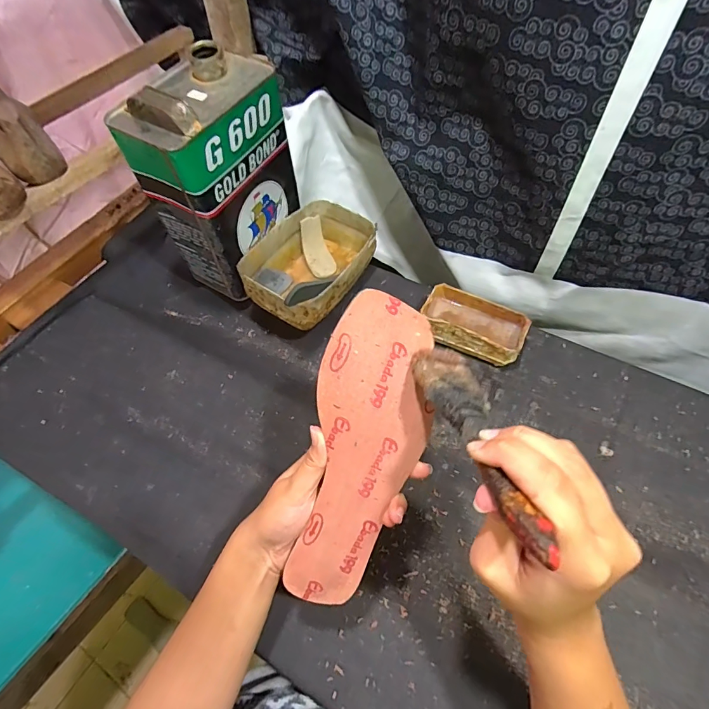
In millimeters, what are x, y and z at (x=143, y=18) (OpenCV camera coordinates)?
(-375, -596, 738)

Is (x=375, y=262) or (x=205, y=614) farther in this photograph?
(x=375, y=262)

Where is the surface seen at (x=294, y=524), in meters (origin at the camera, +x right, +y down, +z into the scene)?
(-0.043, 0.124, 0.301)

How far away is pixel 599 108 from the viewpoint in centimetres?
45.7

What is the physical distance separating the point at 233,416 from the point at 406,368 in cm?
27.7

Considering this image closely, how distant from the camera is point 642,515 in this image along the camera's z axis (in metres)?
0.447

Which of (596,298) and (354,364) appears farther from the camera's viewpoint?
(596,298)

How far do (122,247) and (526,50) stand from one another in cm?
59.7

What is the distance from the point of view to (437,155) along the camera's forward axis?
60.1 cm

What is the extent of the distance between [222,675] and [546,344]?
1.574 feet

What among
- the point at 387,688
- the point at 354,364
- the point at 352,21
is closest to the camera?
the point at 354,364

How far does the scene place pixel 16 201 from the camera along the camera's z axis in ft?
1.421

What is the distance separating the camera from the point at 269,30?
0.613 m

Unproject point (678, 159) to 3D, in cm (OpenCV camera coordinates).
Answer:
(36.4, -21.9, 46.8)

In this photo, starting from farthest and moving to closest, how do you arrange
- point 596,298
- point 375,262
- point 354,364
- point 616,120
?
point 375,262, point 596,298, point 616,120, point 354,364

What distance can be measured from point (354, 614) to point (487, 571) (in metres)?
0.230

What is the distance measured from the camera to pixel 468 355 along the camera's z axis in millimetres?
527

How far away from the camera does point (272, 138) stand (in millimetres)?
487

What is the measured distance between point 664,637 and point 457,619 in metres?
0.178

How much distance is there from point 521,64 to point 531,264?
0.273 meters

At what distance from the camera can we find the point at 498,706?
344 millimetres

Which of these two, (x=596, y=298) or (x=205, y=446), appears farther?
(x=596, y=298)

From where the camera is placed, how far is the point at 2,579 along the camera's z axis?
637 millimetres
